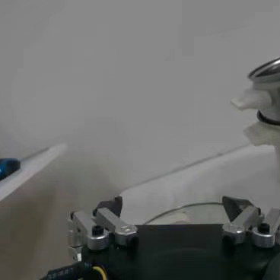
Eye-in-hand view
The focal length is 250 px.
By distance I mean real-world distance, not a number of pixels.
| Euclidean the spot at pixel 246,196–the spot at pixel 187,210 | 120 millimetres |
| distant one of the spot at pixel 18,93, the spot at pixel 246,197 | the spot at pixel 18,93 |
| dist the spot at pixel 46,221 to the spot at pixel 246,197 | 668 millimetres |
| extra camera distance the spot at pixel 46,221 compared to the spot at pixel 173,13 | 212 millimetres |
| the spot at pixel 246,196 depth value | 466 millimetres |
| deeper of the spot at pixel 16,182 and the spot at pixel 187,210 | the spot at pixel 187,210 |
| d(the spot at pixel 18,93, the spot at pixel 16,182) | 395 millimetres |
